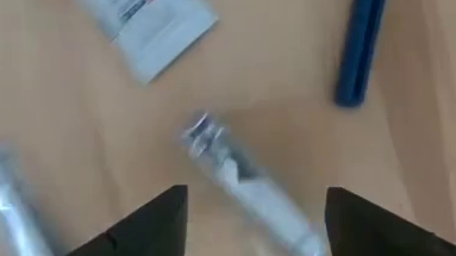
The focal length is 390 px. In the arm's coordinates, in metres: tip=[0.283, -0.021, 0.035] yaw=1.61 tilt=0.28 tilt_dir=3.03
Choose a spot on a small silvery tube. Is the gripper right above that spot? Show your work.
Small silvery tube: pixel (249, 191)
Going straight down, the gripper lands at: (249, 171)
Error right in the image ≈ 0.000 m
Error up in the image ≈ -0.008 m
Image right, in the arm's axes = (cos(yaw), sin(yaw)) = (cos(1.61), sin(1.61)) = (-0.039, 0.999)
Image up, in the arm's axes = (-sin(yaw), cos(yaw)) = (-0.999, -0.039)
Move = error right × image right + error up × image up = 0.000 × (-0.039, 0.999) + (-0.008) × (-0.999, -0.039) = (0.008, 0.000) m
New position = tip + move = (0.283, -0.021) + (0.008, 0.000) = (0.291, -0.021) m
Length of the move = √(0.008² + 0.000²) = 0.008 m
Lined up (within 0.02 m)? 0.008 < 0.02, so yes
